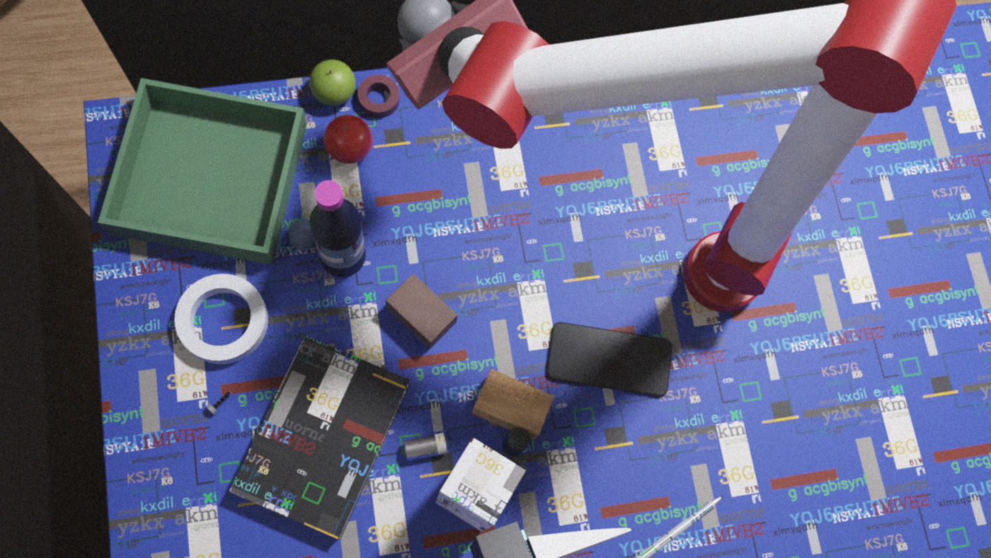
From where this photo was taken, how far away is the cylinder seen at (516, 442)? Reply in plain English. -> It's 1.19 metres away.
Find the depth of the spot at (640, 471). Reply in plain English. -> Estimated at 1.27 metres.
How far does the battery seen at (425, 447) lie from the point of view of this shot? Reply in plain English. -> It's about 1.23 metres away.
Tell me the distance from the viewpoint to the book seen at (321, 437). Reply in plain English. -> Looks like 1.22 metres.
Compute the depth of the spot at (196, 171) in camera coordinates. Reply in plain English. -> 1.33 metres from the camera.
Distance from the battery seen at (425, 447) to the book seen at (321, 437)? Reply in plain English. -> 0.13 metres
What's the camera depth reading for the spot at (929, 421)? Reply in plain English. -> It's roughly 1.32 metres from the lens.
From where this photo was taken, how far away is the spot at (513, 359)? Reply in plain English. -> Somewhere near 1.29 metres.
